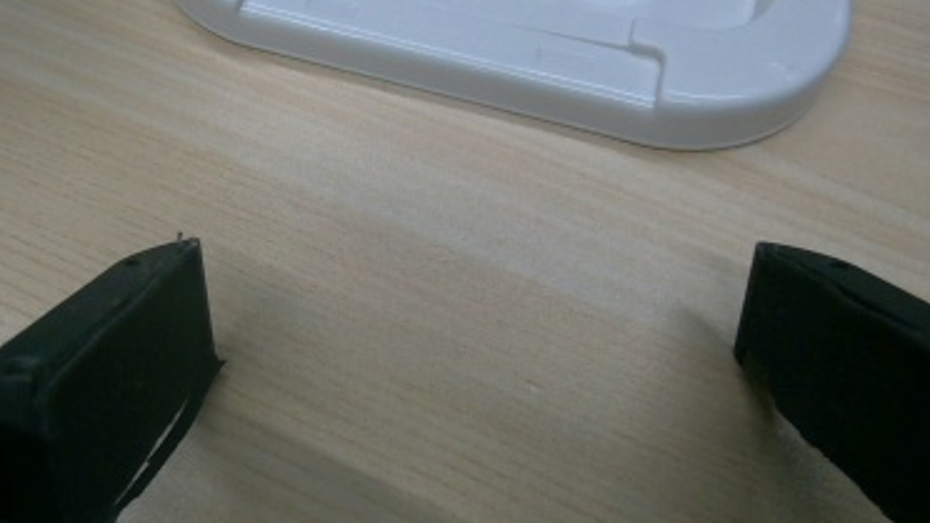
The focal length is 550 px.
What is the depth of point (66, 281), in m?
0.104
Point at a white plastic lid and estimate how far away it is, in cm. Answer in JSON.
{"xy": [651, 33], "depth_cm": 11.5}
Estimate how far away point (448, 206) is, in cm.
11.1
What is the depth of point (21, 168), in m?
0.115
